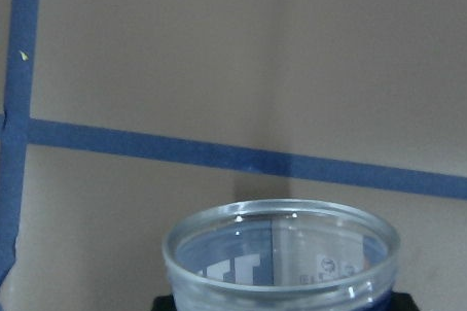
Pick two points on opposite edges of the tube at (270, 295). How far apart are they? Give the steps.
Actual size: about 6.2 cm
Edge pixels: (173, 295), (389, 295)
Size in the image = 389 - 173 = 216 px
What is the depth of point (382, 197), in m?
0.202
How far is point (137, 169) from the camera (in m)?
0.191
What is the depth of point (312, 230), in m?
0.179
